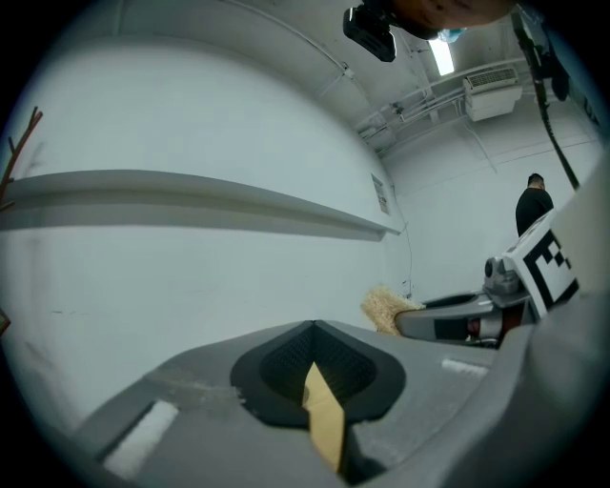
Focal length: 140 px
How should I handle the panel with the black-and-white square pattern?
Hold its edges; keep the pattern clean.
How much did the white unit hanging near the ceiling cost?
Can't tell from the photo.
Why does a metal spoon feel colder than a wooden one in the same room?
Metal conducts heat away from your hand faster than wood does.
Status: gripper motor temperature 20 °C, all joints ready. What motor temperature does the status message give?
20 °C
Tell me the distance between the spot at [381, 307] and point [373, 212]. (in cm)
Approximately 136.7 centimeters
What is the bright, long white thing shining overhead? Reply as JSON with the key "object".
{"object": "ceiling light"}
